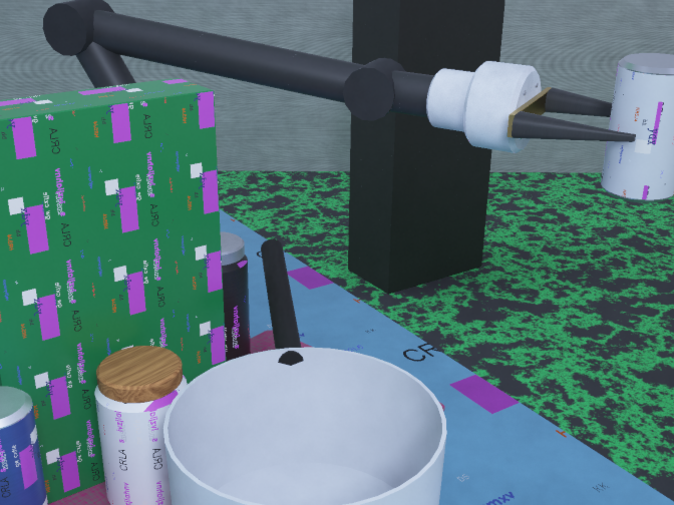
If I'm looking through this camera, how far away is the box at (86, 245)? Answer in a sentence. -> From the look of it, the box at (86, 245) is 24.5 inches from the camera.
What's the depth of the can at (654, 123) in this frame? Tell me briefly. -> The depth of the can at (654, 123) is 28.4 inches.
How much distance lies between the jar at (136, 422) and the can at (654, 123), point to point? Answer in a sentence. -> The actual distance between the jar at (136, 422) and the can at (654, 123) is close to 19.4 inches.
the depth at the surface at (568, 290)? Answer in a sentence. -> The camera sees the surface at (568, 290) at a depth of 97.1 inches.
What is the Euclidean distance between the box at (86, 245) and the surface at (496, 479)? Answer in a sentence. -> The vector from the box at (86, 245) to the surface at (496, 479) has a length of 15.4 inches.
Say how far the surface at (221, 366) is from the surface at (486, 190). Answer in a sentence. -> The 3D distance between the surface at (221, 366) and the surface at (486, 190) comes to 76.7 inches.
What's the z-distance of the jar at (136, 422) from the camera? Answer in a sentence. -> From the lens, the jar at (136, 422) is about 24.5 inches away.
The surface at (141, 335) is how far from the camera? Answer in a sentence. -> Along the camera's viewing axis, the surface at (141, 335) is 26.7 inches out.
